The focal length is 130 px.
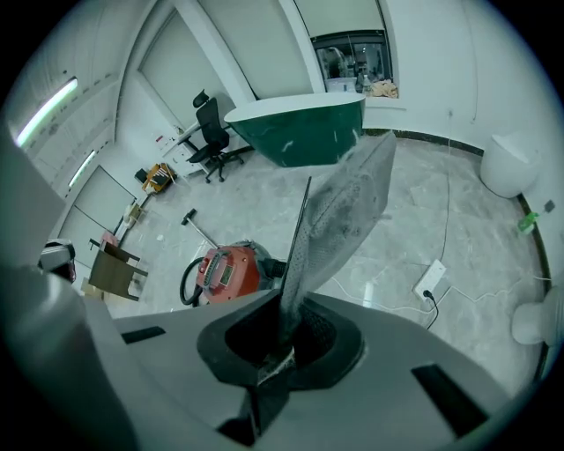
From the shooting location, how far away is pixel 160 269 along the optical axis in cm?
125.4

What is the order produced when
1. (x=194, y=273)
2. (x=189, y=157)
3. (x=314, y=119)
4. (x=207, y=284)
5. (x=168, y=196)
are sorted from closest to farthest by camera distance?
1. (x=207, y=284)
2. (x=314, y=119)
3. (x=194, y=273)
4. (x=189, y=157)
5. (x=168, y=196)

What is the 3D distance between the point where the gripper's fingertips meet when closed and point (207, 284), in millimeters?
354

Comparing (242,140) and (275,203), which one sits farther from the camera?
(242,140)

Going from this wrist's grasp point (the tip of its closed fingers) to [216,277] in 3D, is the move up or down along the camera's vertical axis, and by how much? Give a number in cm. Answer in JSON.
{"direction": "down", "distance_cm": 10.8}

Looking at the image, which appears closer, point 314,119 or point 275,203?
point 314,119

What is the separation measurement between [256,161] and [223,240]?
1145 millimetres

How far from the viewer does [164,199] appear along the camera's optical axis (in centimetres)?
263.5

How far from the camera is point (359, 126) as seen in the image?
80.3 cm

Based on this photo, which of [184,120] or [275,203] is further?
[184,120]

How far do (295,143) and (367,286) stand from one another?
113.4cm

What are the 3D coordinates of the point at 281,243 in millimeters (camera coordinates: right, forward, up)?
(-2, 880, -121)

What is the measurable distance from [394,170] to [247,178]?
58.34 inches

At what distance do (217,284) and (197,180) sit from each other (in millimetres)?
2520

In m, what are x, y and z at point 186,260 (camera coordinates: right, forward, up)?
(-0.957, 1.147, -0.350)

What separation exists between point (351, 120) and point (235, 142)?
1801mm

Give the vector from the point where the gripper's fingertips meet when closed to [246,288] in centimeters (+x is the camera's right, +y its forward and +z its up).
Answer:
(-9.6, 25.1, -13.0)

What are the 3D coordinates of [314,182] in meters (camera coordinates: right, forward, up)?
(0.271, 1.071, 0.359)

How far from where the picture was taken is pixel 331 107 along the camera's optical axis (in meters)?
0.658

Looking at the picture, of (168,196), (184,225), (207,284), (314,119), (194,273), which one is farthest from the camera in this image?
(168,196)

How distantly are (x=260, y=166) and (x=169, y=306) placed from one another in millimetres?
1821

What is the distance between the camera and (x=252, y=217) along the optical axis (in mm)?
1111

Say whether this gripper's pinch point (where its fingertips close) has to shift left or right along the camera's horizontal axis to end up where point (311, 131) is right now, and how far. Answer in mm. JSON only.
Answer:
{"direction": "right", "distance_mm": 229}

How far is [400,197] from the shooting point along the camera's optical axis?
2.379 feet

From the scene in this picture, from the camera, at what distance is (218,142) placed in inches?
62.53

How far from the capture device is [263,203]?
1.160 meters

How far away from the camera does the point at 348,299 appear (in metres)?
0.574
